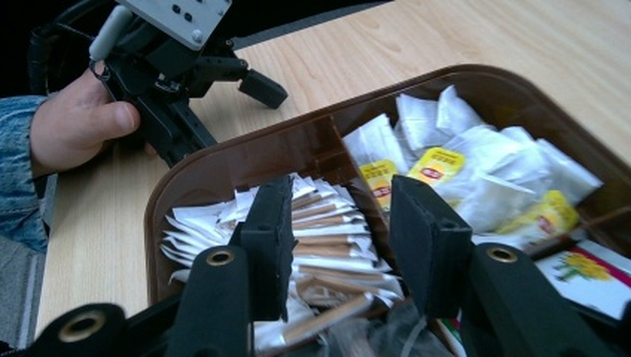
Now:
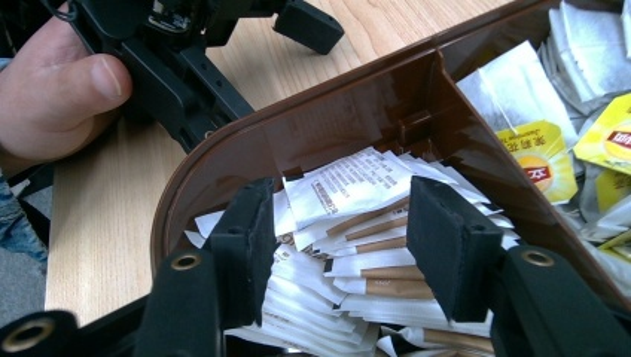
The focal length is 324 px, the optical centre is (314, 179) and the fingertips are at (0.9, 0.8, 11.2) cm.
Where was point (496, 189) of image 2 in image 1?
[365, 201]
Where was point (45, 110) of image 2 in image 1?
[77, 134]
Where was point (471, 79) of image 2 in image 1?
[355, 133]
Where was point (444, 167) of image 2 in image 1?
[340, 187]
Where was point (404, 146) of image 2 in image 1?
[320, 174]
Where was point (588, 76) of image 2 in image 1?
[413, 136]
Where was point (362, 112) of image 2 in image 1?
[292, 149]
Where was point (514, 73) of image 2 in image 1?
[375, 131]
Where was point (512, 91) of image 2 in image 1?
[374, 141]
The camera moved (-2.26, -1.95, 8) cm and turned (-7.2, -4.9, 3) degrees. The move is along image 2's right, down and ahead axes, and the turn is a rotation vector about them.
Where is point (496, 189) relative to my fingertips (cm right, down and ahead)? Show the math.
Same point in image 1: (365, 201)
Lens distortion: small
Corrected for the turn = (365, 201) rotated by (7.2, 4.9, -3) degrees = (394, 157)
Disparity in x = 394 - 496 = -102 px
Pixels from centre = 394 - 314 = 80 px
Depth = (focal length * move right - pixels from centre * move ahead) / disparity = (324 * (-2.26) - 80 * 8) / (-102) = (-732.24 - 640) / (-102) = -1372.24 / (-102) = 13.5 cm
Right of the camera = (x - centre x) * depth / focal length = (496 - 314) * 13.5 / 324 = 7.6 cm
Down from the camera = (y - centre y) * depth / focal length = (189 - 179) * 13.5 / 324 = 0.4 cm
From the fingertips = (right, down, depth) - fingertips = (7.6, 0.4, 13.5) - (0.9, 0.8, 11.2) = (6.7, -0.4, 2.3) cm
Between the fingers? no
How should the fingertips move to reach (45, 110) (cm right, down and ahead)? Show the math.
Same point in image 1: (77, 134)
Lens distortion: small
Corrected for the turn = (77, 134) rotated by (7.2, 4.9, -3) degrees = (110, 107)
Disparity in x = 110 - 45 = 65 px
Pixels from centre = 110 - 314 = -204 px
Depth = (focal length * move right - pixels from centre * move ahead) / disparity = (324 * (-2.26) - (-204) * 8) / 65 = (-732.24 - (-1632)) / 65 = 899.76 / 65 = 13.8 cm
Right of the camera ~ -11.6 cm
Down from the camera ~ -3.0 cm
From the fingertips = (right, down, depth) - fingertips = (-11.6, -3.0, 13.8) - (0.9, 0.8, 11.2) = (-12.5, -3.8, 2.6) cm
Between the fingers? no
